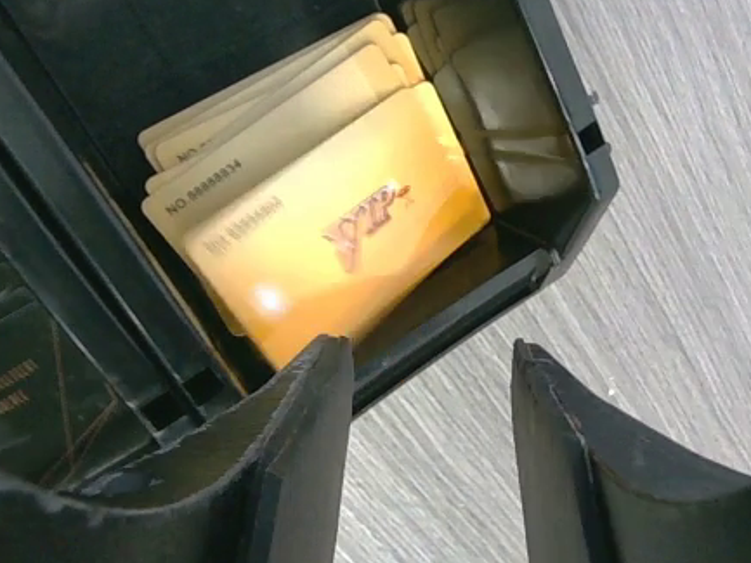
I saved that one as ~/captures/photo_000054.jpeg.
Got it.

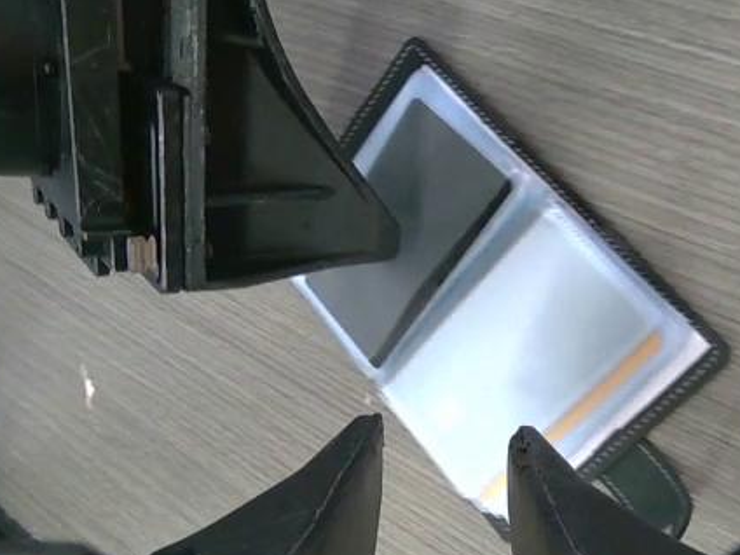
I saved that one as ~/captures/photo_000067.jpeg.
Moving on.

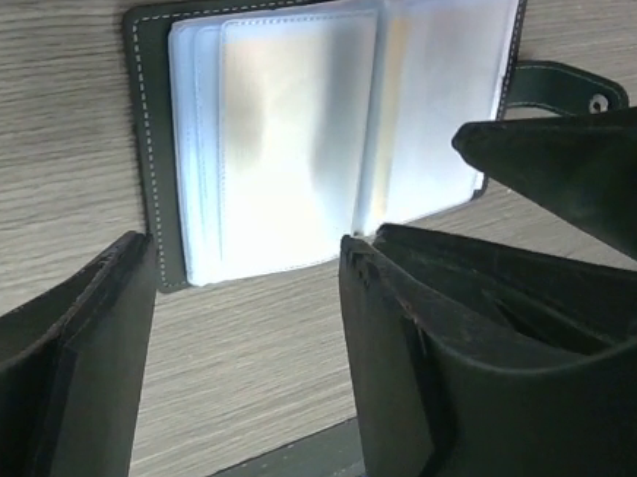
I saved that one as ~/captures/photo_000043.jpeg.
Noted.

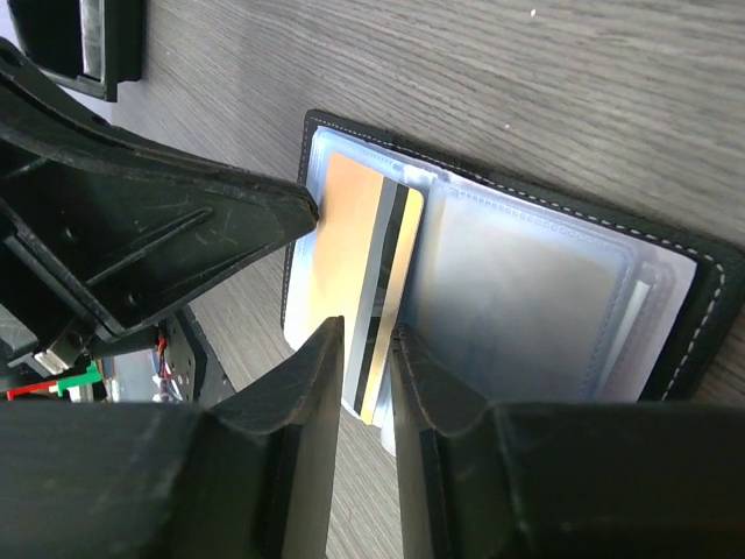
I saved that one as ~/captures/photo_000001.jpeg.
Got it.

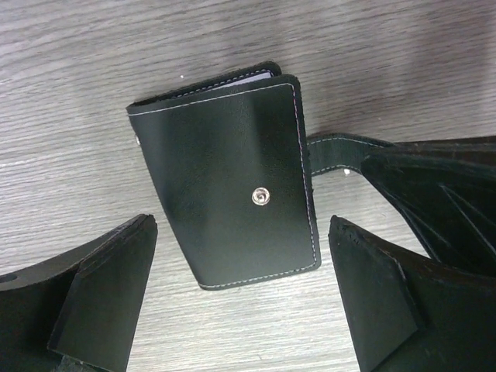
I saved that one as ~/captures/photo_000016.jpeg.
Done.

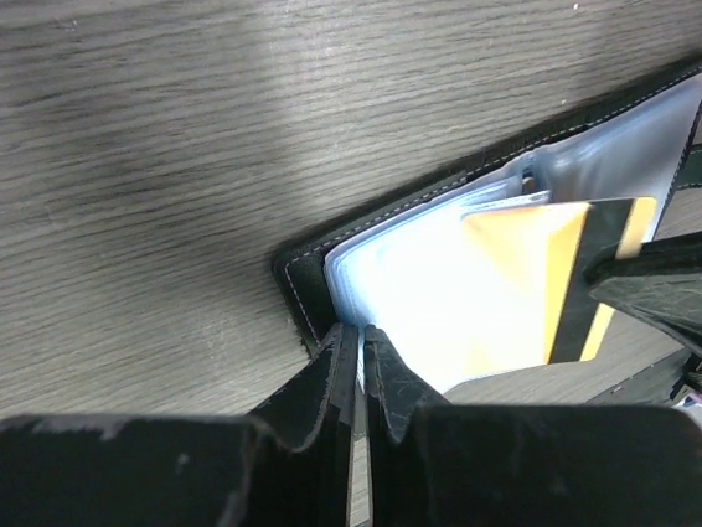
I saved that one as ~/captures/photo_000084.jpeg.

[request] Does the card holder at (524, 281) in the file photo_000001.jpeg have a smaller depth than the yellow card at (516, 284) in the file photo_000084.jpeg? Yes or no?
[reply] Yes.
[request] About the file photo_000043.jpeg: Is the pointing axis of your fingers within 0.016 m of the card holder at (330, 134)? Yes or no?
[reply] No.
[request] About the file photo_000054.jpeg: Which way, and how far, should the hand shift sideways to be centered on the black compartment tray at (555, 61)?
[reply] Right 0.032 m.
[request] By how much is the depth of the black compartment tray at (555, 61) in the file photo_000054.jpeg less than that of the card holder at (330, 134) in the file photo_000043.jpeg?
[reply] 0.033 m.
